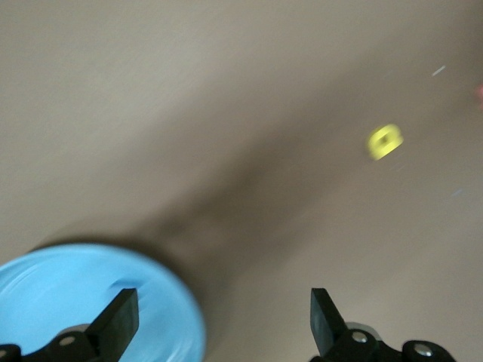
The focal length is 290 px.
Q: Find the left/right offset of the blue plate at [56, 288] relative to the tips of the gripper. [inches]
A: left 5.9 in
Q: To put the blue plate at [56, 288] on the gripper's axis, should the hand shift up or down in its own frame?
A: down
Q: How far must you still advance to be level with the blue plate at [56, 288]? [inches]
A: approximately 3.2 in
